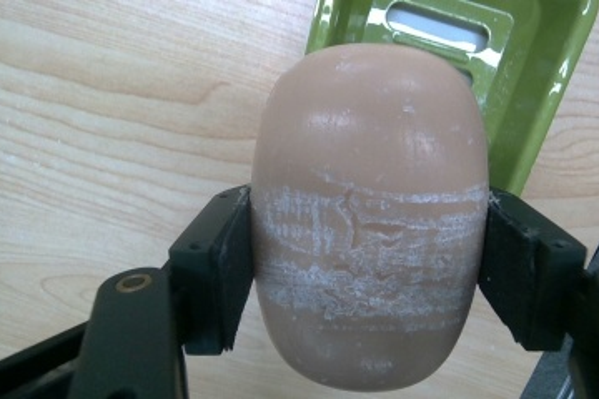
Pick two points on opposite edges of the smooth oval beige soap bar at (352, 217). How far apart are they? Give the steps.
Physical size: about 5.4 cm
Edge pixels: (252, 217), (485, 217)
Apparent size = 485 - 252 = 233 px
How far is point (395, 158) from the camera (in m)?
0.071
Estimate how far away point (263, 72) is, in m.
0.161
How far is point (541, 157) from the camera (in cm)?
16.9
